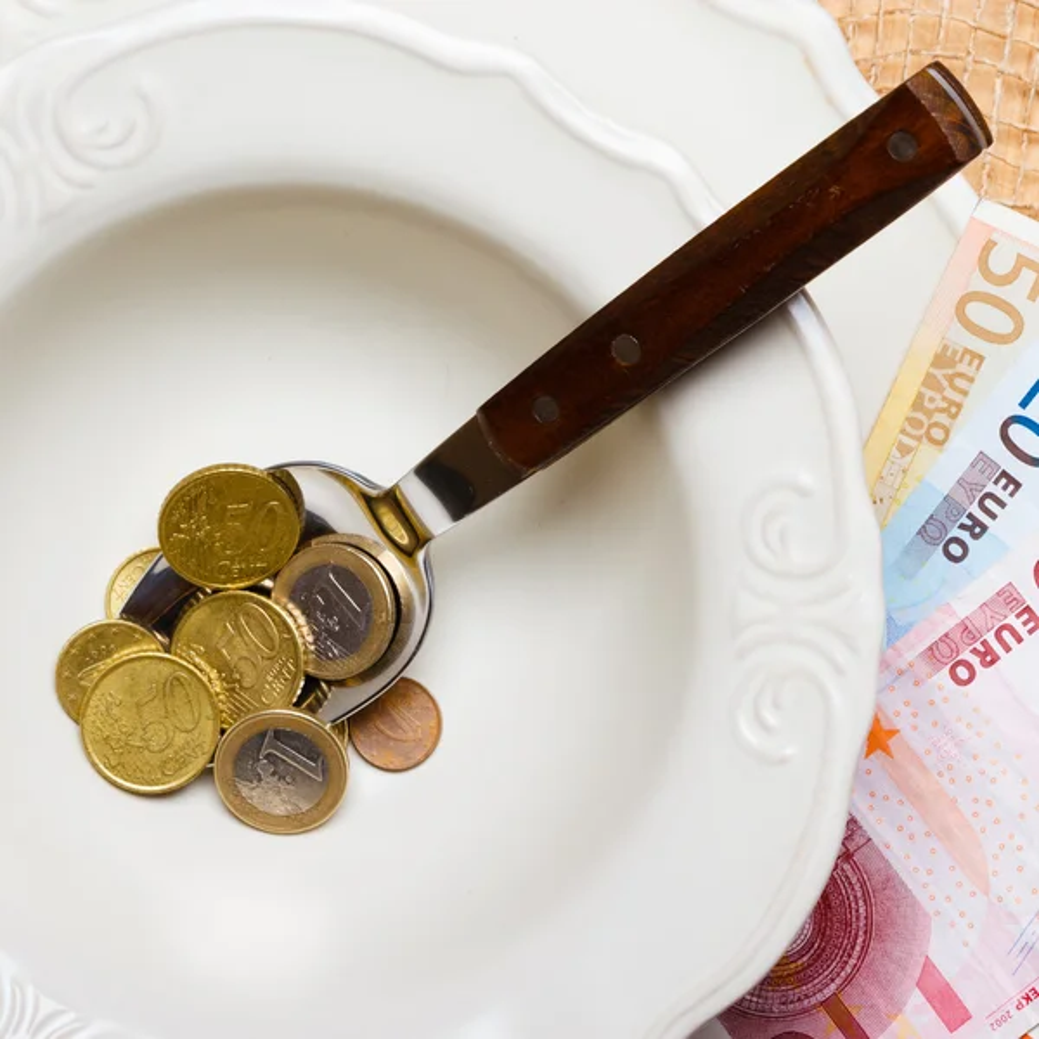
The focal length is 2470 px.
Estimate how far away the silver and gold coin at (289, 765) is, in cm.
42.5
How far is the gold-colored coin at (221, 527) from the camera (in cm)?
42.6
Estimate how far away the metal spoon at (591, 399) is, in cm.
38.5
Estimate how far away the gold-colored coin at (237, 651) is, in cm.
42.8
